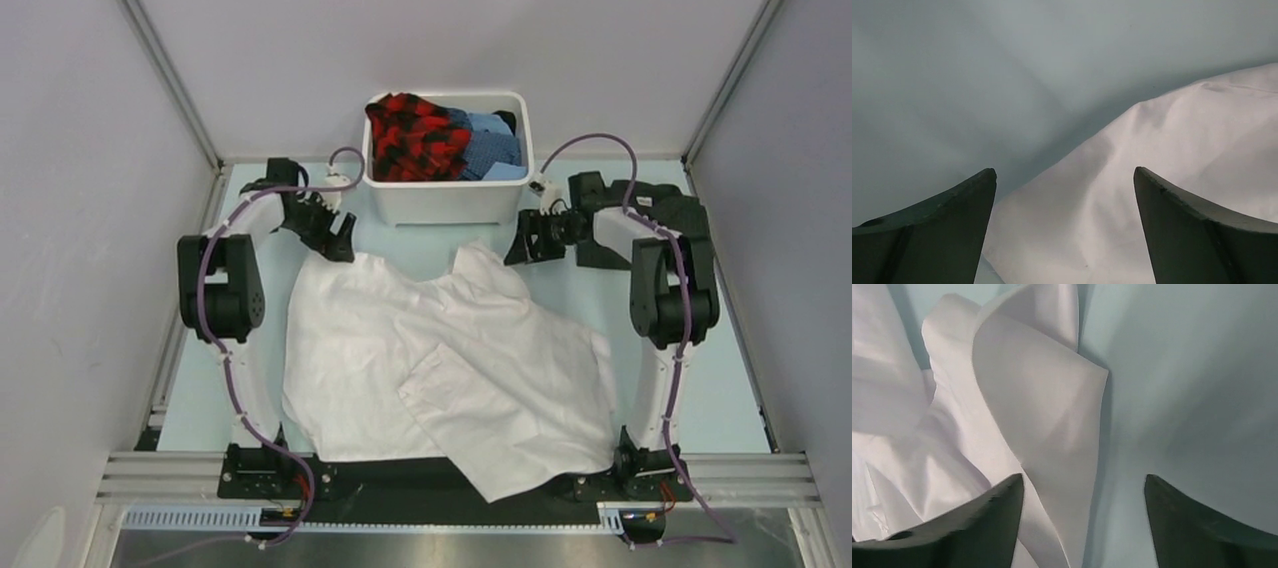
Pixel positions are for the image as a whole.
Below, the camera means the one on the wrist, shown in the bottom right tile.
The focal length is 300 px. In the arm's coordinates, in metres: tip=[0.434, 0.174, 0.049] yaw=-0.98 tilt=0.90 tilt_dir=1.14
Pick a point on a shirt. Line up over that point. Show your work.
Shirt: pixel (1037, 399)
Where the gripper would land: (1114, 467)
Offset right in the image ≈ -0.027 m
Offset up in the image ≈ 0.040 m
Image right, in the arm's axes = (cos(yaw), sin(yaw)) = (cos(-0.98), sin(-0.98)) = (0.557, -0.830)
Image up, in the arm's axes = (-sin(yaw), cos(yaw)) = (0.830, 0.557)
Move = offset right × image right + offset up × image up = -0.027 × (0.557, -0.830) + 0.040 × (0.830, 0.557) = (0.018, 0.045) m
Goal = tip + move = (0.434, 0.174) + (0.018, 0.045) = (0.452, 0.219) m
Distance to move = √(0.018² + 0.045²) = 0.048 m
Lined up before moving (within 0.02 m)? 0.048 ≥ 0.02, so no
